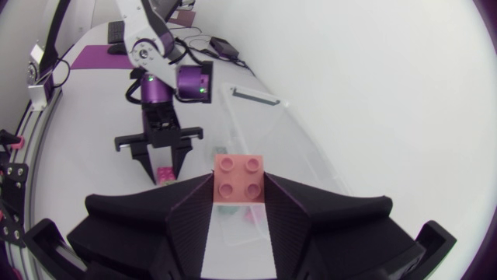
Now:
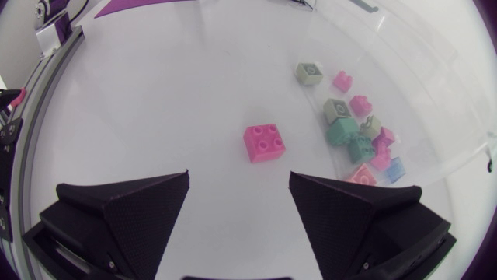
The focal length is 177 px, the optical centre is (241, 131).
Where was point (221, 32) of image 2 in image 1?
hidden
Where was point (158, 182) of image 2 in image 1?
on the gripper
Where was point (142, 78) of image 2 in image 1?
[107, 154]
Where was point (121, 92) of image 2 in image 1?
[95, 163]
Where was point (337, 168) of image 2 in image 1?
[223, 222]
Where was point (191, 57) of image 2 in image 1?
hidden
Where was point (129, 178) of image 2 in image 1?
hidden
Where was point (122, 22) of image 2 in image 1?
[92, 87]
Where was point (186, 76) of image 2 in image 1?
hidden
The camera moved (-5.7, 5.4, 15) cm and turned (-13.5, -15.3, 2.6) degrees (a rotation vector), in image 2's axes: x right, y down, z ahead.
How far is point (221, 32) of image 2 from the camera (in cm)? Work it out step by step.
Match in image 1: hidden, so can't triangulate
Estimated depth ≈ 31.4 cm
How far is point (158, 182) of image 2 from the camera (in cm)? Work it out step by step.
Match in image 1: it moves with the camera, so can't triangulate
Estimated depth ≈ 6.8 cm
